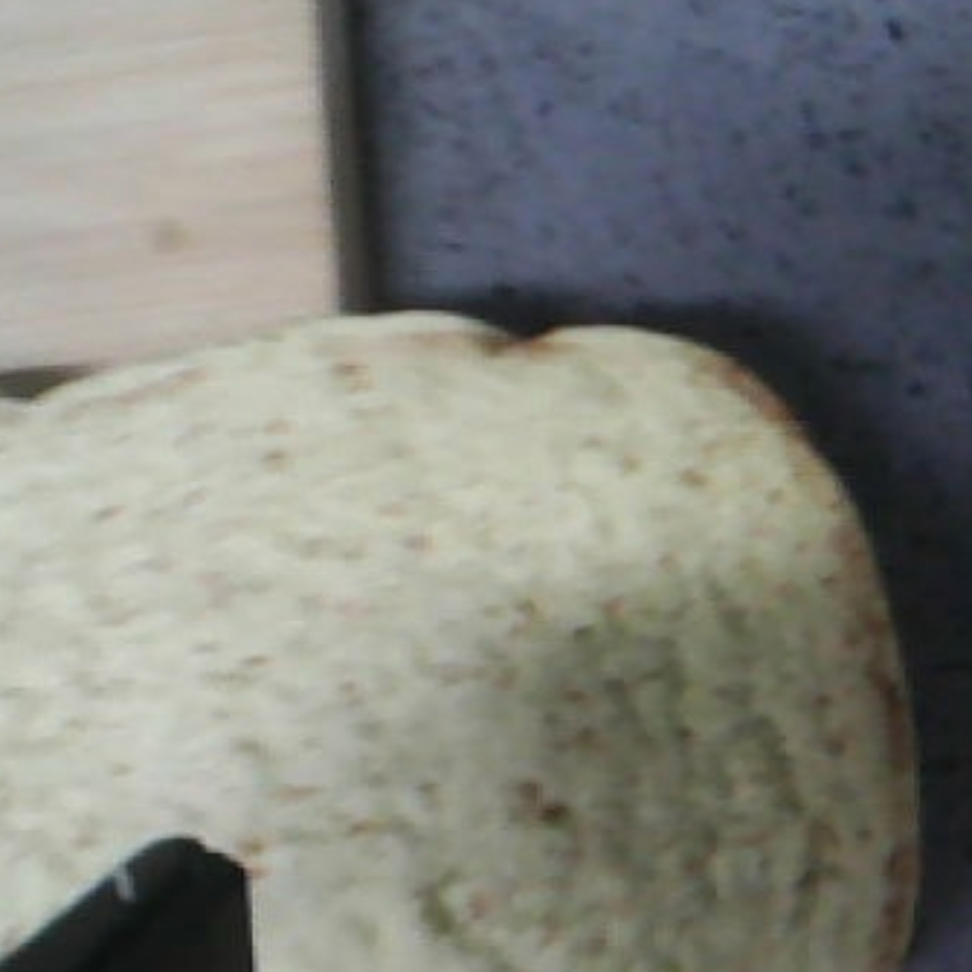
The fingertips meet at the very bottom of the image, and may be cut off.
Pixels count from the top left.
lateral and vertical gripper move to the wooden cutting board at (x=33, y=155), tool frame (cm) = left 9.4; up 5.0
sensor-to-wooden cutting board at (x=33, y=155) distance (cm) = 20.6
